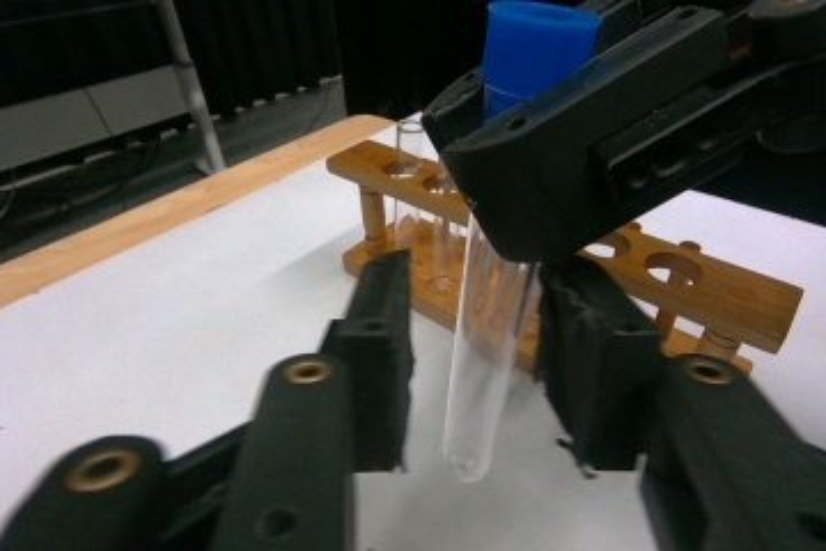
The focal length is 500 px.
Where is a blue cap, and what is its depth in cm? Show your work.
Position in the image: (540, 35)
Edge pixels: (486, 54), (581, 66)
Size in pixels = sqrt((581 - 486)**2 + (66 - 54)**2) = 96 px
Actual size ~ 1.4 cm
Depth = focal length * actual size / size in pixels = 500 * 1.4 / 96 = 7.3 cm
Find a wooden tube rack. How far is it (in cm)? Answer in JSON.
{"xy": [703, 290], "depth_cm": 19.4}
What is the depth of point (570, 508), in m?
0.21
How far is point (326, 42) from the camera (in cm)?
241.9
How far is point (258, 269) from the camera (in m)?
0.35
